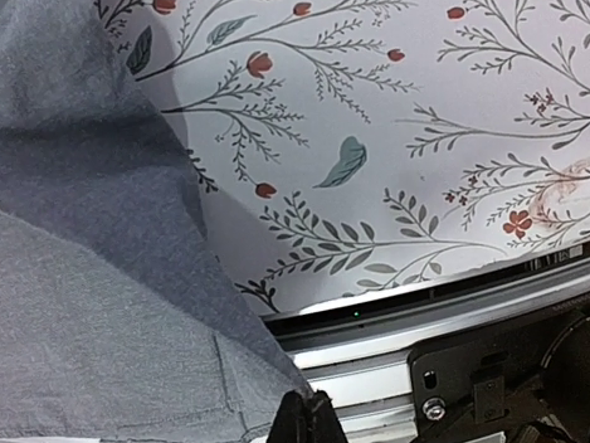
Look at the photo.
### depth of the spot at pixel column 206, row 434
The image puts the spot at pixel column 206, row 434 at a depth of 222 millimeters.

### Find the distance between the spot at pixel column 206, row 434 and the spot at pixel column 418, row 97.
From the spot at pixel column 206, row 434 to the spot at pixel column 418, row 97 it is 210 millimeters.

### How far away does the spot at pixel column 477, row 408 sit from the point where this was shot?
From the viewpoint of this photo, the spot at pixel column 477, row 408 is 205 millimeters away.

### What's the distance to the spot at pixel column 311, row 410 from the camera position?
The scene depth at the spot at pixel column 311, row 410 is 84 millimeters.

